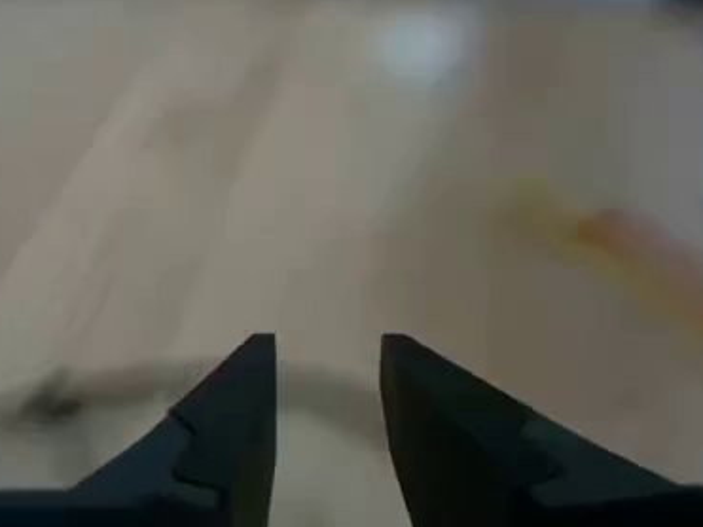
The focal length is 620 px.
Find the distance between pixel x=309, y=61 and the camera.
Answer: 8.6 inches
How far is pixel x=412, y=402 from me, looking through this camera?
Answer: 3.6 inches
Give me the range from the camera to pixel x=671, y=459.
Answer: 6.4 inches
Estimate the camera's range to pixel x=27, y=139.
Answer: 6.4 inches
Which is closer to where the photo was taken from, pixel x=628, y=122 or pixel x=404, y=508?
Answer: Pixel x=404, y=508
I'm wondering how far pixel x=404, y=508 is from pixel x=412, y=402.
Answer: 2.1 inches
Can you tell how far pixel x=459, y=36 is from the camera?
Answer: 10.1 inches
